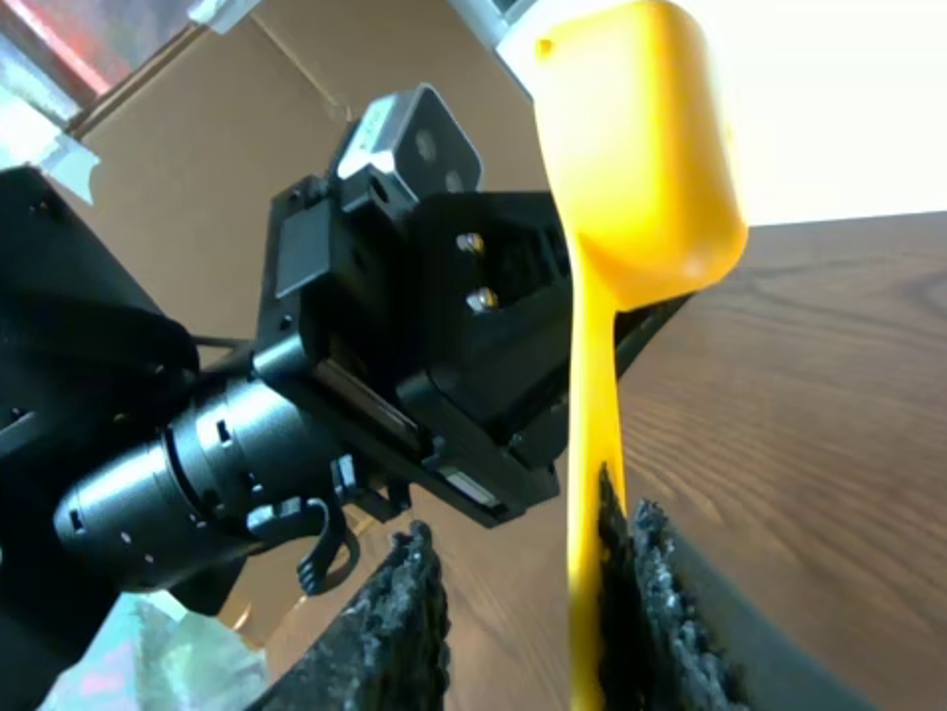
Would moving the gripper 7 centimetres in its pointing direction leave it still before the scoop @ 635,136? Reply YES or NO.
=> NO
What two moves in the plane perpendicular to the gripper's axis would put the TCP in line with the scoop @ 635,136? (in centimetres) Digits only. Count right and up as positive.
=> [2.0, 5.9]
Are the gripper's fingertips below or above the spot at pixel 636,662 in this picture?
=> above
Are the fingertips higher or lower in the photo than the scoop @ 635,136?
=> lower
